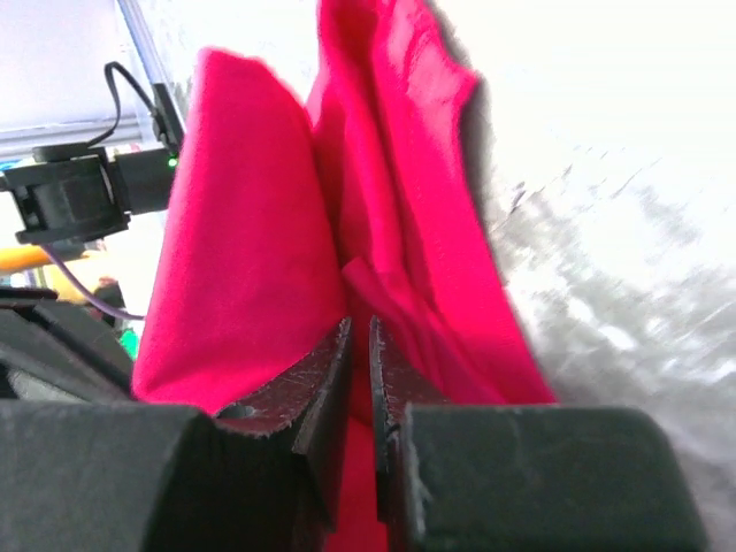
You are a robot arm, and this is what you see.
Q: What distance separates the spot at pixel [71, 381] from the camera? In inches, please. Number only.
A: 5.0
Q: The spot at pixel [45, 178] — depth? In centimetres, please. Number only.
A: 38.0
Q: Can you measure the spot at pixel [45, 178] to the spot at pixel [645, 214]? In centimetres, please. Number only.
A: 44.9
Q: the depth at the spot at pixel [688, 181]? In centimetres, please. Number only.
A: 8.3
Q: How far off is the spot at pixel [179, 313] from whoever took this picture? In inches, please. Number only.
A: 4.8
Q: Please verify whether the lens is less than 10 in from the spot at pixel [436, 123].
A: Yes
